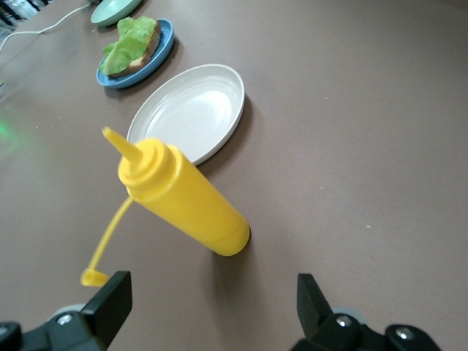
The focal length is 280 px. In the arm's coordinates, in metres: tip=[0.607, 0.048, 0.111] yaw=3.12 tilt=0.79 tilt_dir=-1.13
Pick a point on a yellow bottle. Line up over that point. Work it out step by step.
Yellow bottle: pixel (161, 180)
Going straight down, the gripper lands at: (276, 305)
Offset right in the image: about -0.027 m
Offset up in the image: about 0.059 m
Image right, in the arm's axes = (cos(yaw), sin(yaw)) = (cos(3.12), sin(3.12)) = (-1.000, 0.022)
Image up, in the arm's axes = (-sin(yaw), cos(yaw)) = (-0.022, -1.000)
Move = offset right * image right + offset up * image up = -0.027 * (-1.000, 0.022) + 0.059 * (-0.022, -1.000) = (0.026, -0.060) m
Target = tip + move = (0.607, 0.048) + (0.026, -0.060) = (0.633, -0.012) m
Distance to move = sqrt(0.026^2 + (-0.060)^2) = 0.065 m
Lined up to begin with (within 0.02 m)? 0.065 >= 0.02, so no
